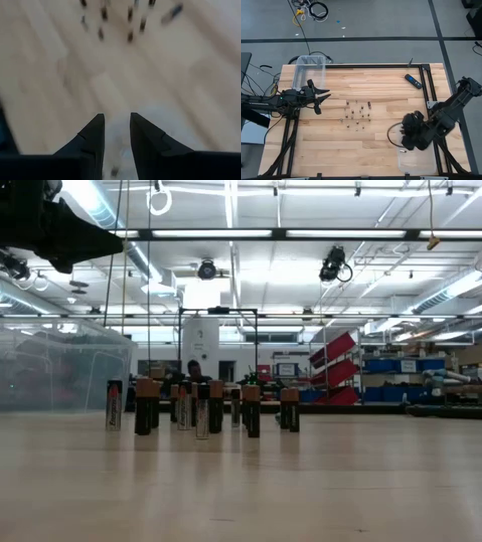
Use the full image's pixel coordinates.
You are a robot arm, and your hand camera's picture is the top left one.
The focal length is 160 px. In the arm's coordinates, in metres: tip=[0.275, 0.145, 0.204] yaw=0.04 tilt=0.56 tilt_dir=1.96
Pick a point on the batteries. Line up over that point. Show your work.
Batteries: pixel (130, 12)
Spot straight below the gripper: (128, 118)
Gap right in the image ≈ 0.010 m
Gap up in the image ≈ 0.228 m
Image right, in the arm's axes = (cos(yaw), sin(yaw)) = (cos(0.04), sin(0.04)) = (0.999, 0.040)
Image up, in the arm's axes = (-sin(yaw), cos(yaw)) = (-0.040, 0.999)
Move = gap right * image right + gap up * image up = 0.010 * (0.999, 0.040) + 0.228 * (-0.040, 0.999) = (0.001, 0.228) m
New position = tip + move = (0.275, 0.145) + (0.001, 0.228) = (0.276, 0.373) m
Distance to move = sqrt(0.001^2 + 0.228^2) = 0.228 m
Lined up to begin with (within 0.02 m)? 0.228 >= 0.02, so no
